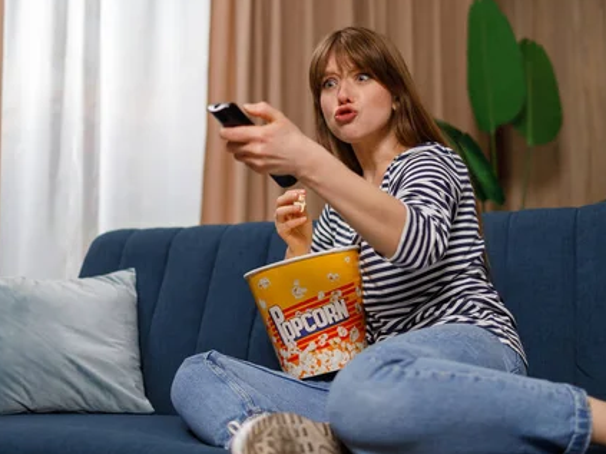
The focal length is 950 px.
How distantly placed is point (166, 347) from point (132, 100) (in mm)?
1201

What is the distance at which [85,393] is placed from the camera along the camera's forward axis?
81.3 inches

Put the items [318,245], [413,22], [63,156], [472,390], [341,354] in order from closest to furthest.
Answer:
[472,390]
[341,354]
[318,245]
[63,156]
[413,22]

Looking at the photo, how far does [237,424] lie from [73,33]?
1.96 metres

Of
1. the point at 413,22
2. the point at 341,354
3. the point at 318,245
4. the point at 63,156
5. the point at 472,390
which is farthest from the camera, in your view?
the point at 413,22

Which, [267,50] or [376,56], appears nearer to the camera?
[376,56]

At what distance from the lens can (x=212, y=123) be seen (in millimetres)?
3199

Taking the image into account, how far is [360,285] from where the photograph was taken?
156cm

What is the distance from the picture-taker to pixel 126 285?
2.28 metres

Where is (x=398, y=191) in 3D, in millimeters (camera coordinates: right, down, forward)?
(150, -56, 1490)

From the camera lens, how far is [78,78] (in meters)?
3.04

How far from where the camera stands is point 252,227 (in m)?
2.26

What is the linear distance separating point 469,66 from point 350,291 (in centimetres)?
214

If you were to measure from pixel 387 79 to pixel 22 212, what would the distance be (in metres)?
1.58

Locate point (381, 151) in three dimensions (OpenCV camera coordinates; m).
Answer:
(0.14, -0.14, 1.74)

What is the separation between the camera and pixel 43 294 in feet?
7.02

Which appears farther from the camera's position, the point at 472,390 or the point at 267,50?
the point at 267,50

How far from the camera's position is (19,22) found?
292cm

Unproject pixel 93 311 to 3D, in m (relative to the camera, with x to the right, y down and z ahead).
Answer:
(-0.47, 0.19, 2.16)

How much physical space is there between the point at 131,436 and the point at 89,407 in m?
0.54

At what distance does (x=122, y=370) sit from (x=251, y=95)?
4.71ft

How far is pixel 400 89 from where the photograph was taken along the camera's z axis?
5.59 ft

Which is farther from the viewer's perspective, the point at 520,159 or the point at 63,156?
the point at 520,159
